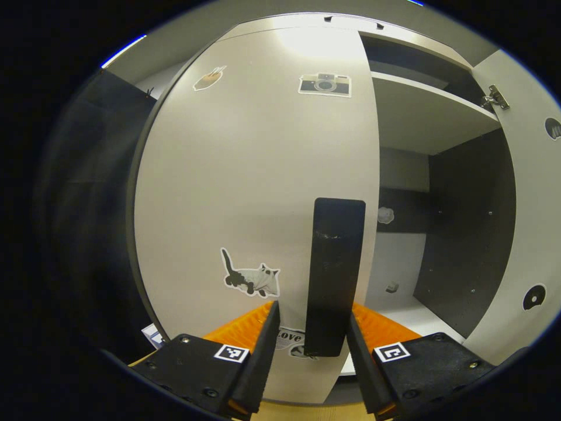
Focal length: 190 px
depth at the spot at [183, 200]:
16.2 centimeters
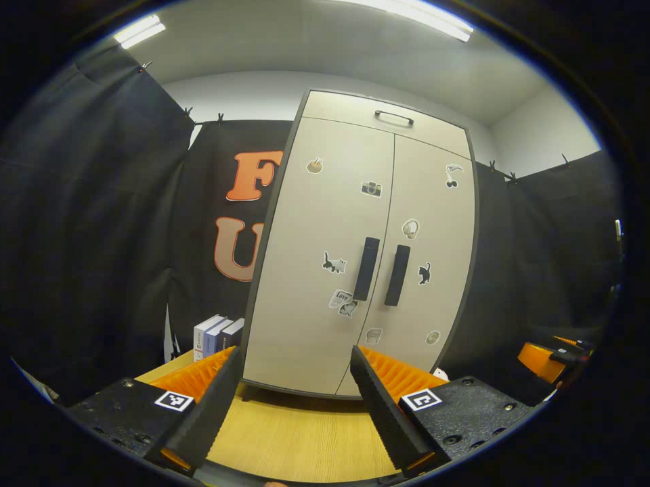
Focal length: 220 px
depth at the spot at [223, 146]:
97.3 centimeters
